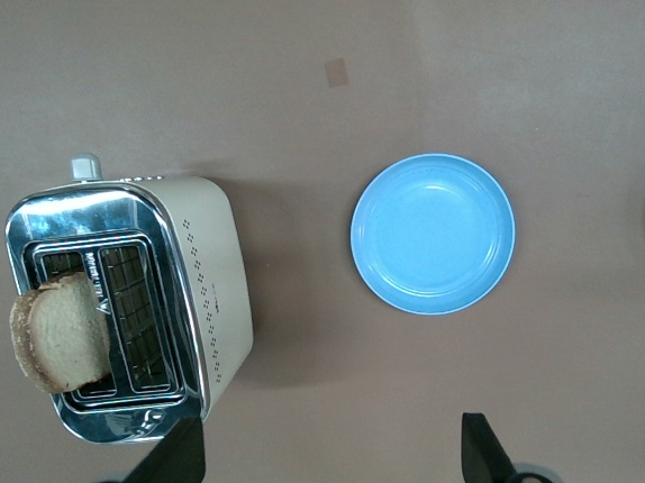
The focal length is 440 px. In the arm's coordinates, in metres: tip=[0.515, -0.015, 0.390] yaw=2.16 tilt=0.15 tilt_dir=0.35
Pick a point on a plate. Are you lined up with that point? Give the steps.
Plate: at (433, 220)
Going straight down, the gripper lands at: (365, 237)
Error right in the picture ≈ 0.084 m
Error up in the picture ≈ 0.019 m
Picture right, in the arm's axes = (cos(yaw), sin(yaw)) = (cos(2.16), sin(2.16)) = (-0.556, 0.831)
Picture up, in the arm's axes = (-sin(yaw), cos(yaw)) = (-0.831, -0.556)
Move = error right × picture right + error up × picture up = 0.084 × (-0.556, 0.831) + 0.019 × (-0.831, -0.556) = (-0.062, 0.059) m
New position = tip + move = (0.515, -0.015) + (-0.062, 0.059) = (0.453, 0.044) m
Distance to move = √((-0.062)² + 0.059²) = 0.086 m
Lined up (within 0.02 m)? 0.086 ≥ 0.02, so no
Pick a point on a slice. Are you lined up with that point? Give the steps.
Slice: at (61, 338)
Going straight down, the gripper lands at: (365, 237)
Error right in the picture ≈ -0.257 m
Error up in the picture ≈ -0.048 m
Picture right, in the arm's axes = (cos(yaw), sin(yaw)) = (cos(2.16), sin(2.16)) = (-0.556, 0.831)
Picture up, in the arm's axes = (-sin(yaw), cos(yaw)) = (-0.831, -0.556)
Move = error right × picture right + error up × picture up = -0.257 × (-0.556, 0.831) + (-0.048) × (-0.831, -0.556) = (0.183, -0.187) m
New position = tip + move = (0.515, -0.015) + (0.183, -0.187) = (0.698, -0.202) m
Distance to move = √(0.183² + (-0.187)²) = 0.262 m
Lined up (within 0.02 m)? 0.262 ≥ 0.02, so no
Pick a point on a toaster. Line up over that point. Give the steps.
Toaster: at (153, 242)
Going straight down, the gripper lands at: (365, 237)
Error right in the picture ≈ -0.177 m
Error up in the picture ≈ 0.030 m
Picture right, in the arm's axes = (cos(yaw), sin(yaw)) = (cos(2.16), sin(2.16)) = (-0.556, 0.831)
Picture up, in the arm's axes = (-sin(yaw), cos(yaw)) = (-0.831, -0.556)
Move = error right × picture right + error up × picture up = -0.177 × (-0.556, 0.831) + 0.030 × (-0.831, -0.556) = (0.073, -0.164) m
New position = tip + move = (0.515, -0.015) + (0.073, -0.164) = (0.588, -0.179) m
Distance to move = √(0.073² + (-0.164)²) = 0.180 m
Already lined up (within 0.02 m)? 0.180 ≥ 0.02, so no
